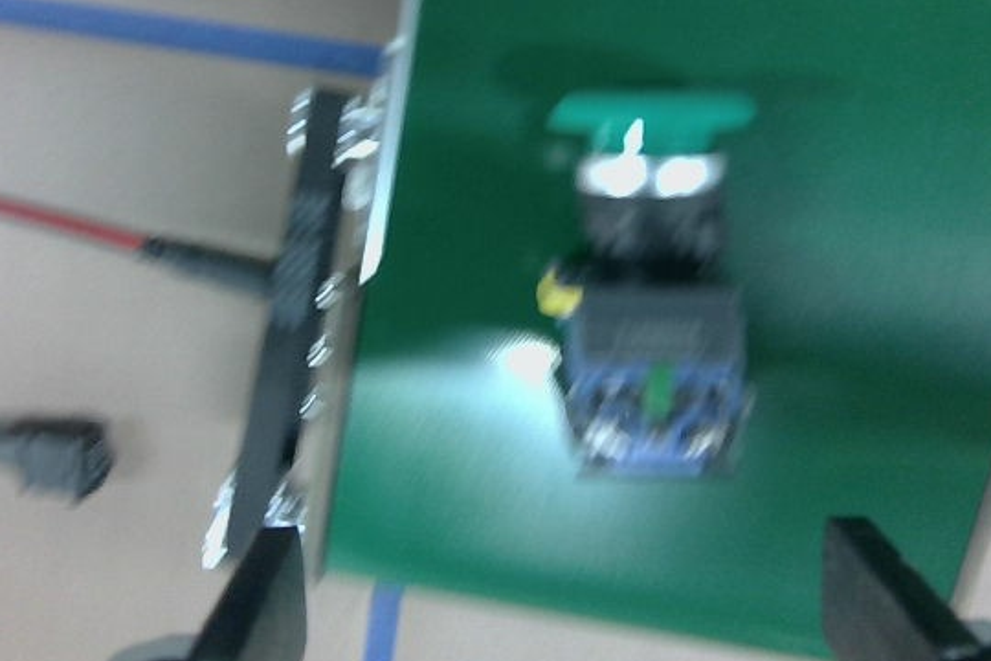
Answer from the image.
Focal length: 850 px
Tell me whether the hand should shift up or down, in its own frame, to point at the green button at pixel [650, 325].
up

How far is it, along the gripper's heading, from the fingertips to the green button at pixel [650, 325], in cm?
2.1 centimeters

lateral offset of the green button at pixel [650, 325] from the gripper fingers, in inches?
0.8 inches right

